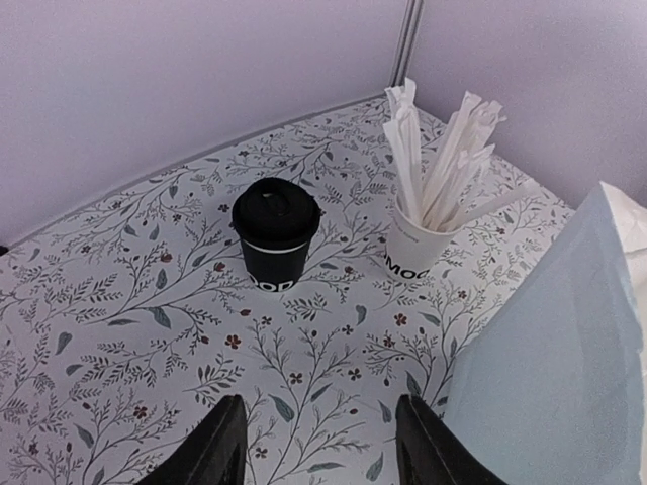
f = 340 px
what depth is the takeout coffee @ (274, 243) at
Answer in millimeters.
317 mm.
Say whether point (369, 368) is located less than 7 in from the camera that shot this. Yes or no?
no
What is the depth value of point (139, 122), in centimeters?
Estimated at 47.2 cm.
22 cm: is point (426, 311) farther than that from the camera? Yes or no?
yes
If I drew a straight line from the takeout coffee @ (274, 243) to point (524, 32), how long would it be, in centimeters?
About 72.7 cm apart.
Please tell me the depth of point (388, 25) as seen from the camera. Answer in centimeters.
The depth is 73.4 cm.
